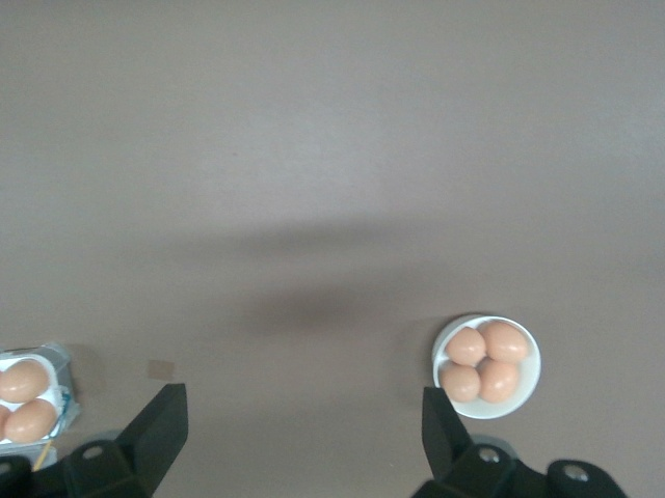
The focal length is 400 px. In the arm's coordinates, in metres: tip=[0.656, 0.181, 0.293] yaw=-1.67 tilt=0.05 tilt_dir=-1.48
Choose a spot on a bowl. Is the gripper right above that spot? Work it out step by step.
Bowl: pixel (483, 410)
Spot straight below the gripper: (310, 275)
Error right in the image ~ 0.192 m
Error up in the image ~ -0.154 m
Image right, in the arm's axes = (cos(yaw), sin(yaw)) = (cos(-1.67), sin(-1.67)) = (-0.099, -0.995)
Image up, in the arm's axes = (-sin(yaw), cos(yaw)) = (0.995, -0.099)
Move = error right * image right + error up * image up = 0.192 * (-0.099, -0.995) + (-0.154) * (0.995, -0.099) = (-0.172, -0.176) m
Goal = tip + move = (0.656, 0.181) + (-0.172, -0.176) = (0.484, 0.005) m
Length of the move = sqrt((-0.172)**2 + (-0.176)**2) = 0.246 m
Lined up (within 0.02 m)? 0.246 >= 0.02, so no
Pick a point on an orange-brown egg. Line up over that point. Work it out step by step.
Orange-brown egg: pixel (506, 342)
Spot straight below the gripper: (310, 275)
Error right in the image ~ 0.211 m
Error up in the image ~ -0.072 m
Image right, in the arm's axes = (cos(yaw), sin(yaw)) = (cos(-1.67), sin(-1.67)) = (-0.099, -0.995)
Image up, in the arm's axes = (-sin(yaw), cos(yaw)) = (0.995, -0.099)
Move = error right * image right + error up * image up = 0.211 * (-0.099, -0.995) + (-0.072) * (0.995, -0.099) = (-0.093, -0.203) m
Goal = tip + move = (0.656, 0.181) + (-0.093, -0.203) = (0.563, -0.022) m
Length of the move = sqrt((-0.093)**2 + (-0.203)**2) = 0.223 m
Lined up to begin with (within 0.02 m)? 0.223 >= 0.02, so no
